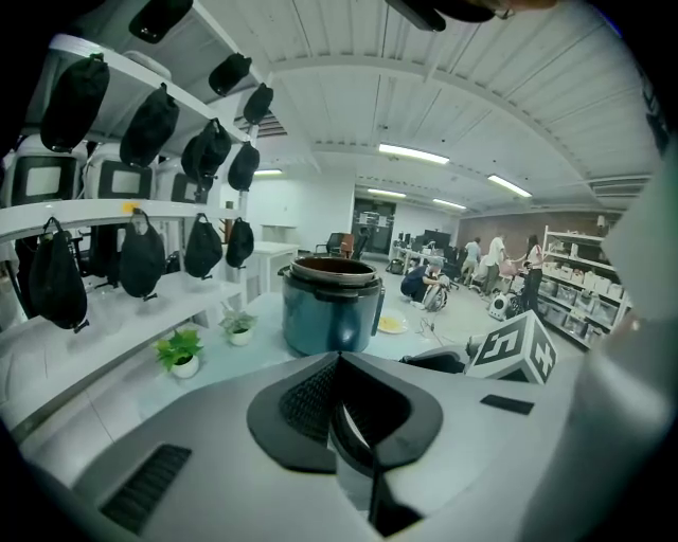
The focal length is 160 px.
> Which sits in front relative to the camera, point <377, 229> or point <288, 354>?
point <288, 354>
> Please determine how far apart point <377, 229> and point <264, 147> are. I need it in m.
4.03 m
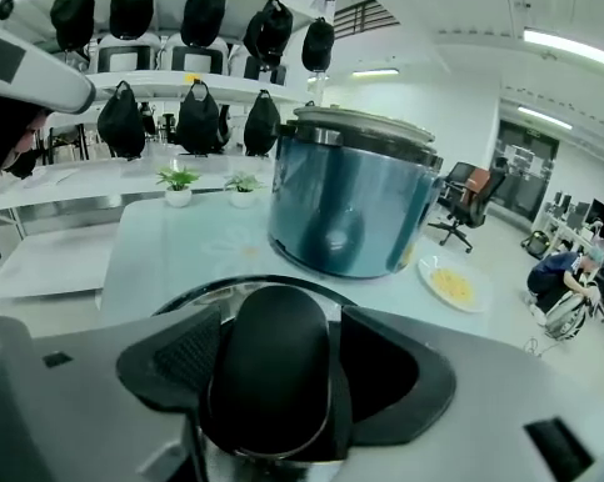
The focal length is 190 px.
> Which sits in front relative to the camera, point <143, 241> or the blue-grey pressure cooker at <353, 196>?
the blue-grey pressure cooker at <353, 196>
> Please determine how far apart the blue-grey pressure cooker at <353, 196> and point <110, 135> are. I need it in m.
0.71 m
